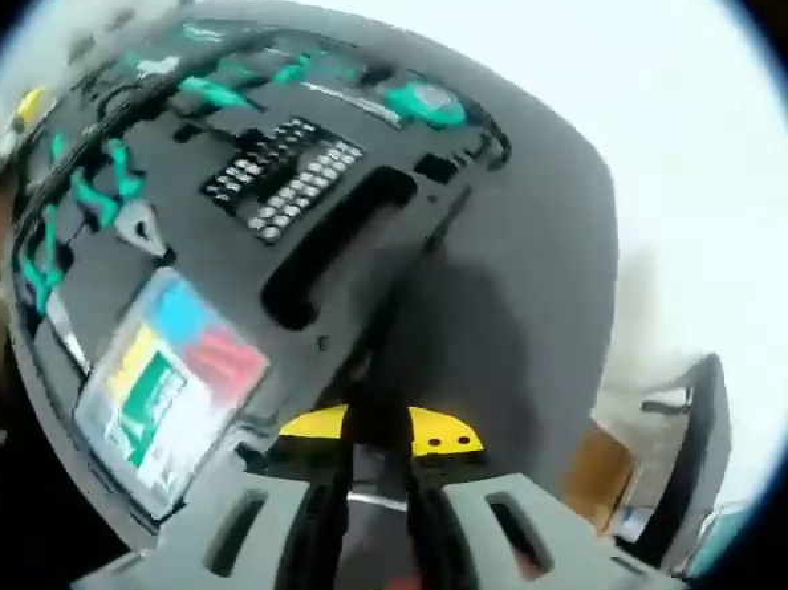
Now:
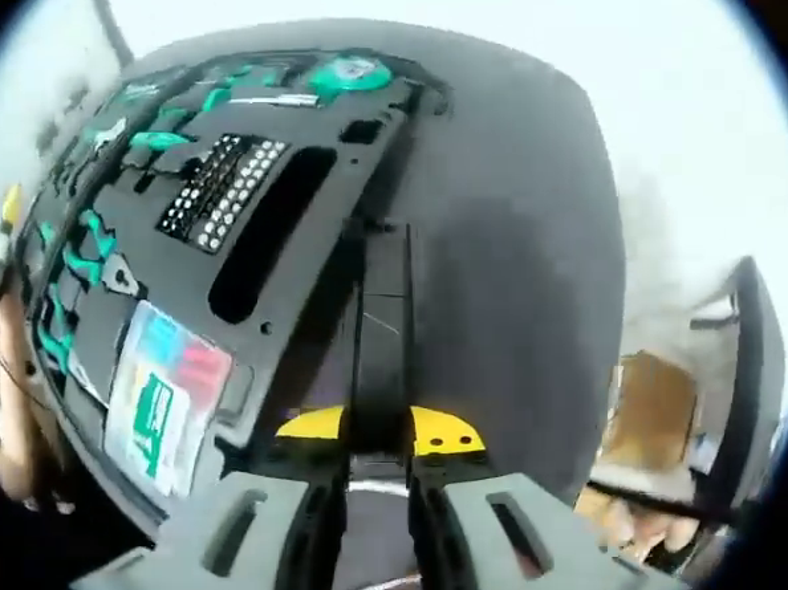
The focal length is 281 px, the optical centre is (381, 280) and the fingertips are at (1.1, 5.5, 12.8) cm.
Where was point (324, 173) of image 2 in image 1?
[399, 198]
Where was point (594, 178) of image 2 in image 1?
[602, 261]
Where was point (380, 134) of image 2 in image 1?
[455, 178]
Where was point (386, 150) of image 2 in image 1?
[458, 196]
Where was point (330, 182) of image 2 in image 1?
[409, 212]
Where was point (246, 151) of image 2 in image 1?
[314, 144]
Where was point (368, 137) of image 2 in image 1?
[441, 176]
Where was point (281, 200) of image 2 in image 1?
[350, 212]
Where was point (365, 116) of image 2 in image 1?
[438, 151]
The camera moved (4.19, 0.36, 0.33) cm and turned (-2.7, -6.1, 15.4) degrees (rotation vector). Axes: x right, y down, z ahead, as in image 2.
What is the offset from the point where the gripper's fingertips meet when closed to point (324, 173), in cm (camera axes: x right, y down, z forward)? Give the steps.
Same point in image 1: (399, 198)
Lens distortion: small
Corrected for the turn = (399, 198) rotated by (2.7, 6.1, -15.4) degrees = (405, 177)
Parallax in x = 405 - 324 = 81 px
Pixels from centre = 405 - 381 = 24 px
Depth = (focal length * move right - pixels from centre * move ahead) / parallax = (281 * 4.19 - 24 * 0.33) / 81 = (1177.39 - 7.92) / 81 = 1169.47 / 81 = 14.4 cm
Right of the camera ≈ -3.1 cm
Down from the camera ≈ -5.9 cm
From the fingertips = (right, down, depth) - fingertips = (-3.1, -5.9, 14.4) - (1.1, 5.5, 12.8) = (-4.2, -11.4, 1.6) cm
Is that point where the fingertips would close? no
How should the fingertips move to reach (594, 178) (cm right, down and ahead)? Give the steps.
Same point in image 1: (602, 261)
Lens distortion: too large to triangulate
Estimated depth ≈ 18.3 cm
Right of the camera ≈ 18.9 cm
Down from the camera ≈ -9.1 cm
From the fingertips = (right, down, depth) - fingertips = (18.9, -9.1, 18.3) - (1.1, 5.5, 12.8) = (17.8, -14.6, 5.5) cm
Is that point where the fingertips would close? no
